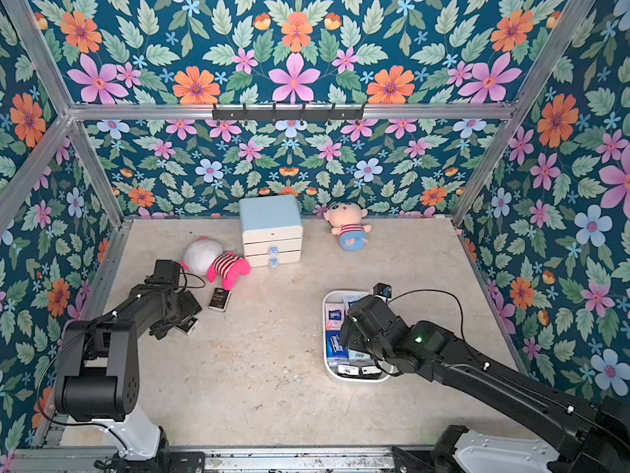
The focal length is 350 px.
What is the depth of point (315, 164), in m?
1.107
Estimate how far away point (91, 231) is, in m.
1.122
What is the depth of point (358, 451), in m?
0.784
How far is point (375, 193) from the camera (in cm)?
119.7
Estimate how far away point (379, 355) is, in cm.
63.5
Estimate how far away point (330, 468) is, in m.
0.763
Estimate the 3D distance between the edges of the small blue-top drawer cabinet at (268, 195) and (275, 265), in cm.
21.1
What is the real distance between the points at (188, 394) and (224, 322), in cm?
20.8
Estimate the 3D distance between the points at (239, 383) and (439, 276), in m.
0.678
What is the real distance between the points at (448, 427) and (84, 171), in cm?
114.8
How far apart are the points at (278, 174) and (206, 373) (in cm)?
63.2
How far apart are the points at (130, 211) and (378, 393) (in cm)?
98.1
